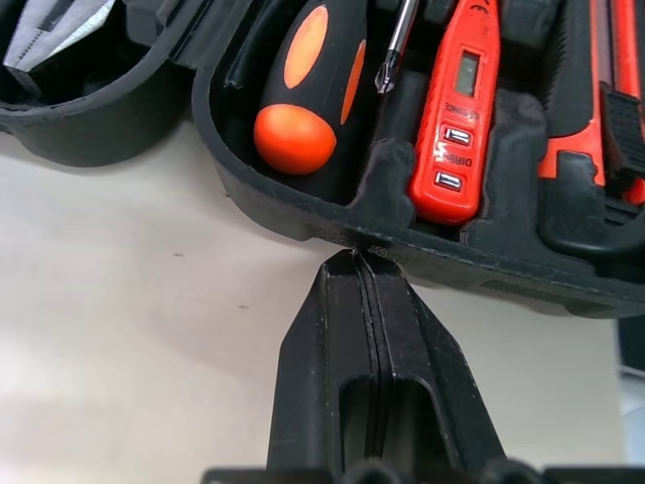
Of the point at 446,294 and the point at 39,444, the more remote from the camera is the point at 446,294.
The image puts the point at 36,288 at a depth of 0.099 m.
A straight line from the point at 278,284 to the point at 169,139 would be 0.054 m long.
